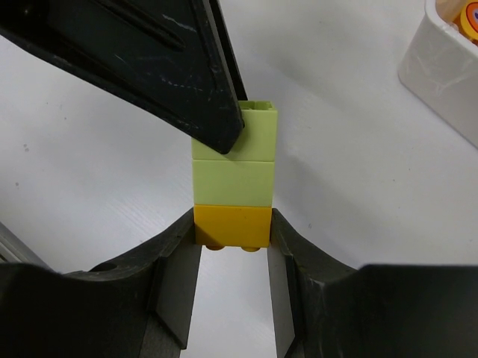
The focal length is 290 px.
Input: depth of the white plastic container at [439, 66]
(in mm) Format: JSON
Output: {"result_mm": 185}
